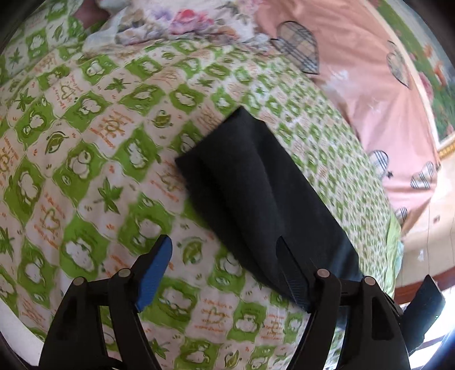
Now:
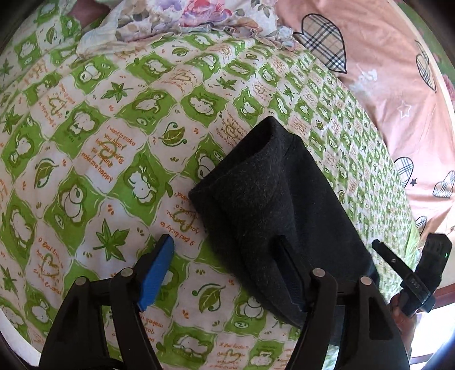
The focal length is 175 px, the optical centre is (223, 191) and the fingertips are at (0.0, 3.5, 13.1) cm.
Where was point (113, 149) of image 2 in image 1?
[116, 125]
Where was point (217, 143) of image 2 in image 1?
[196, 127]
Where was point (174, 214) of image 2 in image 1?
[162, 176]
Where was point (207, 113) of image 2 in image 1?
[189, 104]
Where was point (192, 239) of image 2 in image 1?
[178, 197]
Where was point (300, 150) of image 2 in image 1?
[265, 131]
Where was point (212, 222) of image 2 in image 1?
[193, 184]
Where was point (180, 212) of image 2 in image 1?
[167, 176]
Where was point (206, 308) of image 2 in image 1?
[189, 260]
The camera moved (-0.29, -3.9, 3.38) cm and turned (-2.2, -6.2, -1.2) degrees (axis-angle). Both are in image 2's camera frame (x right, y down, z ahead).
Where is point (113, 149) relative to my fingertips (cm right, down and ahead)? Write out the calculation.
Match in image 1: (116, 125)
Lens distortion: too large to triangulate
Depth by eye ≈ 11.6 cm
Right of the camera ≈ -8.8 cm
Down from the camera ≈ -3.3 cm
From the fingertips = (right, down, depth) − fingertips = (-8.8, -3.3, 11.6) − (0.0, 3.5, 13.1) = (-8.8, -6.8, -1.5) cm
Between the fingers? no
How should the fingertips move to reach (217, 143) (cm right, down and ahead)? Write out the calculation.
Match in image 1: (196, 127)
Lens distortion: too large to triangulate
Depth by eye ≈ 16.5 cm
Right of the camera ≈ -0.7 cm
Down from the camera ≈ -4.6 cm
From the fingertips = (right, down, depth) − fingertips = (-0.7, -4.6, 16.5) − (0.0, 3.5, 13.1) = (-0.7, -8.1, 3.4) cm
Between the fingers? no
